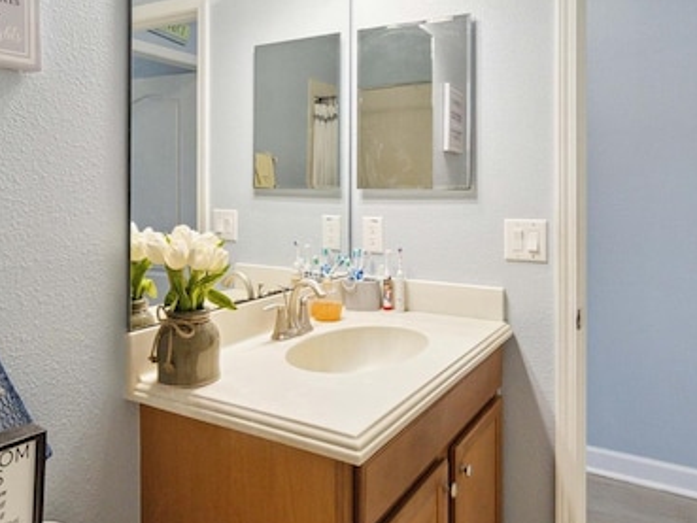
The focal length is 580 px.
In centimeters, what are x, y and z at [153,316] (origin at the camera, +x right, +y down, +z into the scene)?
(-41, 12, 125)

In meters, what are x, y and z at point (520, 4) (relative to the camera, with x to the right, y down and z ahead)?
(0.49, -0.74, 1.64)

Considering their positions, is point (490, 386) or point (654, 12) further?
point (654, 12)

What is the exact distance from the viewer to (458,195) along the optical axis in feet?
5.85

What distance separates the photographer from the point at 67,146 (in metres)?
1.07

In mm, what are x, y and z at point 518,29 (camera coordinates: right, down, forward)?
(490, -670, 1652)

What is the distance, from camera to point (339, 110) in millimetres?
1980

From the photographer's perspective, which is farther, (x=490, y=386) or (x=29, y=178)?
(x=490, y=386)

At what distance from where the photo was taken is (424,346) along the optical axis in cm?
158

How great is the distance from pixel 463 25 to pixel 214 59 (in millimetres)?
761

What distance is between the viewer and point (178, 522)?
3.89ft

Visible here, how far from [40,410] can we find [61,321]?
158 millimetres

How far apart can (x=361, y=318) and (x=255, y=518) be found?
0.81m

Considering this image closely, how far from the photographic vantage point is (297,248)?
70.7 inches

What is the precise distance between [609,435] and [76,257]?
8.13 feet

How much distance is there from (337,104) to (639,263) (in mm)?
1558

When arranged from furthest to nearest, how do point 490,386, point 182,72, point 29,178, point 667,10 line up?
point 667,10
point 490,386
point 182,72
point 29,178

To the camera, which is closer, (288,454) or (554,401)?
(288,454)

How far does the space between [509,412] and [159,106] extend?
1286mm

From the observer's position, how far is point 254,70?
63.9 inches

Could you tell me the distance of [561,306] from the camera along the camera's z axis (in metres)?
1.64

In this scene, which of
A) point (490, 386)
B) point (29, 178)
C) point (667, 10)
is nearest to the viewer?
point (29, 178)

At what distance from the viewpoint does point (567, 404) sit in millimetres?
1664
